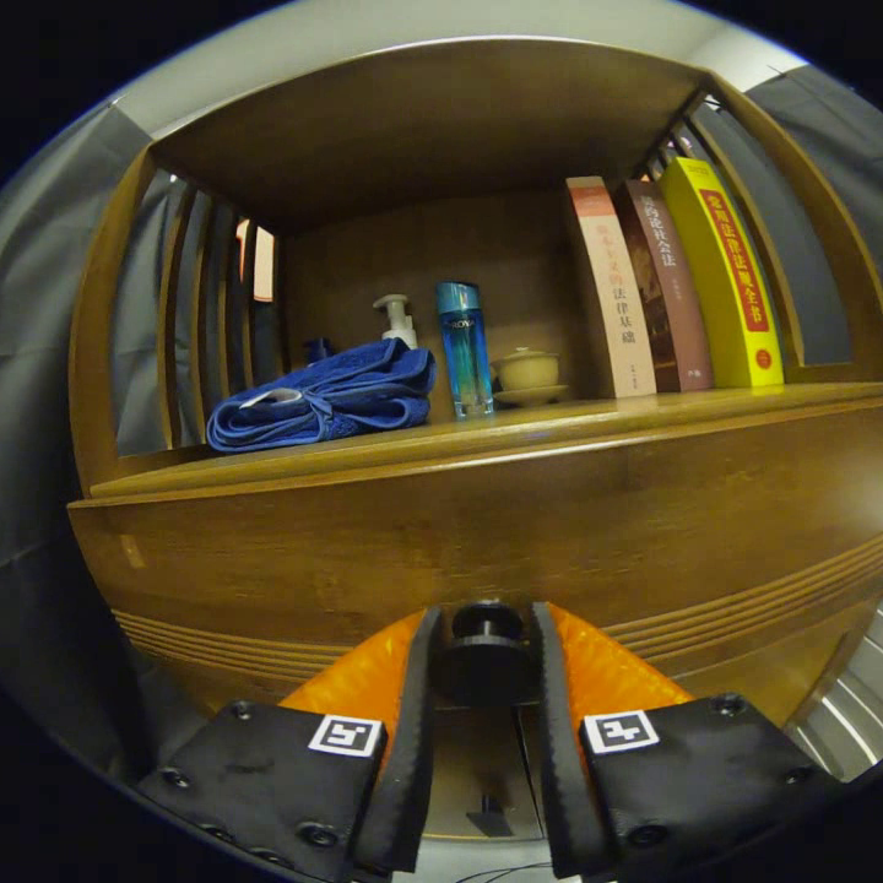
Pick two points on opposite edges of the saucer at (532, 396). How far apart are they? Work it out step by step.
Actual size ~ 8.0 cm
Edges: (496, 400), (563, 392)
Size in the image = sqrt((563 - 496)**2 + (400 - 392)**2) = 67 px
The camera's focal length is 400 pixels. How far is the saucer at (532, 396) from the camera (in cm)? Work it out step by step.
Distance from the camera = focal length * actual size / size in the image = 400 * 8.0 / 67 = 47.8 cm
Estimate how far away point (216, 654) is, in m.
0.178
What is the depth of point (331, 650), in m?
0.175
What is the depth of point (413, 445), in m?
0.177
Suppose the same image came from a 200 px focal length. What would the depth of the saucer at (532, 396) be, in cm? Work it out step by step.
Distance from the camera = focal length * actual size / size in the image = 200 * 8.0 / 67 = 23.9 cm
